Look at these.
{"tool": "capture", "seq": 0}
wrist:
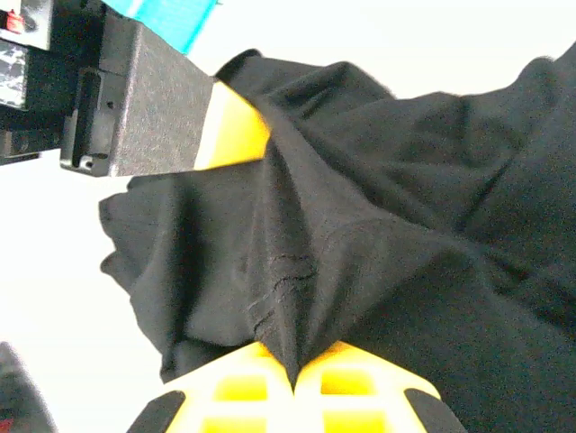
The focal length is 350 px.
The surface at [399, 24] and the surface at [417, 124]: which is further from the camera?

surface at [399, 24]

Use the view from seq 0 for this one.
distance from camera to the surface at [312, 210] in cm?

10.4

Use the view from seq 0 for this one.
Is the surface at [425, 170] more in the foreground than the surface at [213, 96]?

No.

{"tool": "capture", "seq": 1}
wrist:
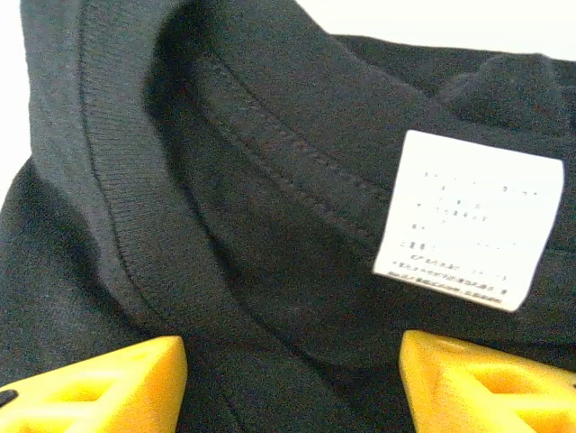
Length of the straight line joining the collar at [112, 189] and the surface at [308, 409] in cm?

7.5

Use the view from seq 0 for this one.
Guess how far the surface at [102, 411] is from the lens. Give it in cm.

34.0

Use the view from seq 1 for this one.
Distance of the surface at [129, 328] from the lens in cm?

9.6

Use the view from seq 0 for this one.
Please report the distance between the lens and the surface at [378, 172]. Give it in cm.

23.8

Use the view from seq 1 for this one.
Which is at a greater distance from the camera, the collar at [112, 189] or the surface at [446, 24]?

surface at [446, 24]

